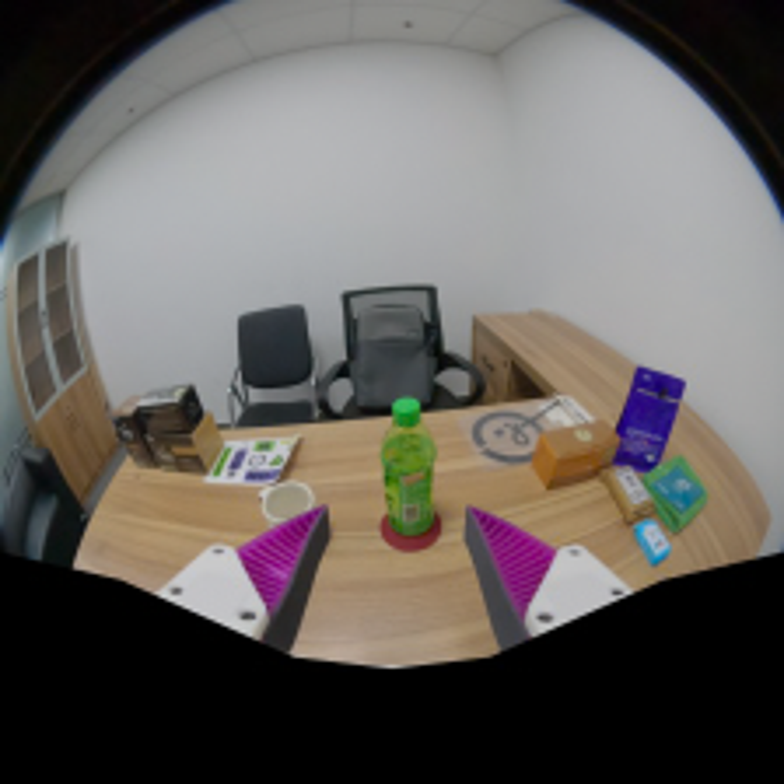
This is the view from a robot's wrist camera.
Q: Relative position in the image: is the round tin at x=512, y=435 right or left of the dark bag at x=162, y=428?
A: Right
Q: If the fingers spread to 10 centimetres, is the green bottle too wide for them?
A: No
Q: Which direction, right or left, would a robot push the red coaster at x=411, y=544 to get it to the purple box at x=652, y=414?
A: Right
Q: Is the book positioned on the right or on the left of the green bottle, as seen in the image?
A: Left
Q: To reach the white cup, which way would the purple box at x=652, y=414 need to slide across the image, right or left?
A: Left
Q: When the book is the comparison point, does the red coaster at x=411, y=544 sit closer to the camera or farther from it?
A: Closer
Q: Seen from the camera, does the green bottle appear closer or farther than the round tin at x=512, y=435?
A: Closer
